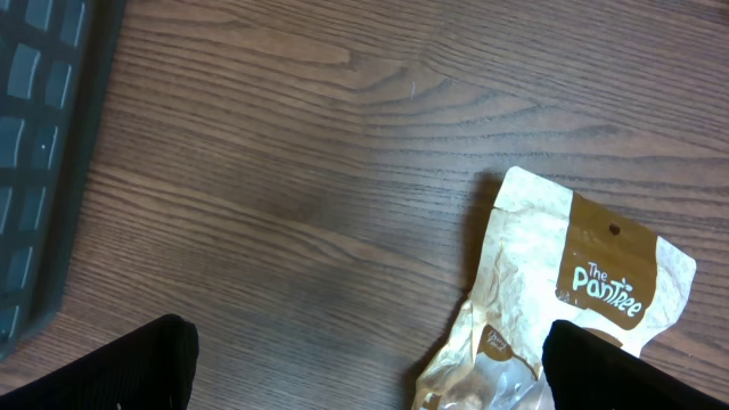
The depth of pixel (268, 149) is 0.257 metres.
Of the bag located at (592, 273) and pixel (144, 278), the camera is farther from pixel (144, 278).
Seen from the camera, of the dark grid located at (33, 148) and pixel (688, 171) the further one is pixel (688, 171).
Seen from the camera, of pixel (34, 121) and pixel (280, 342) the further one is pixel (280, 342).
